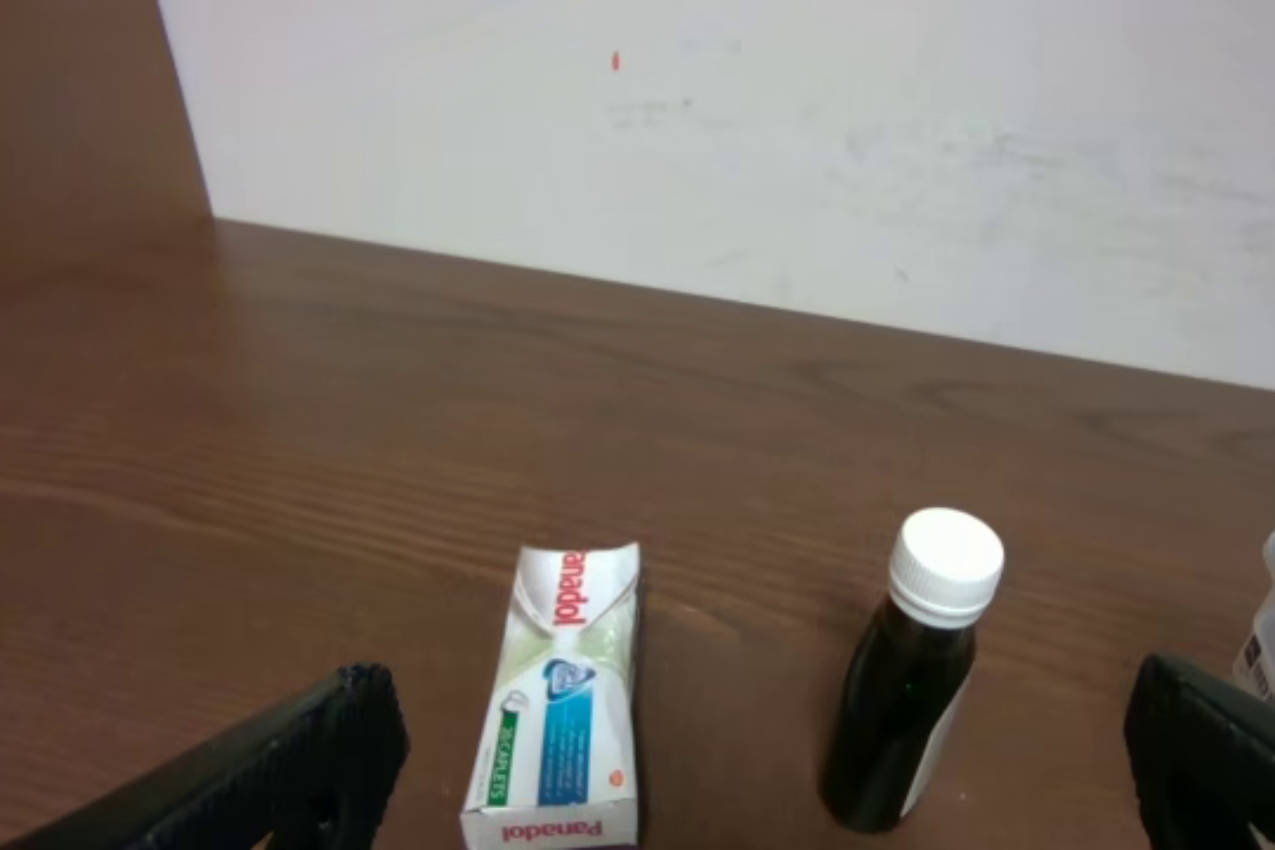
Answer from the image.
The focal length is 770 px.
Q: width of the white cap?
A: 2.8 centimeters.
Q: Estimate the distance from the camera to the white Panadol box.
A. 6.0 centimeters
B. 11.8 centimeters
C. 23.3 centimeters
A: C
Q: What distance separates the white cap from the camera?
A. 21.3 centimeters
B. 41.9 centimeters
C. 162.0 centimeters
D. 82.4 centimeters
A: A
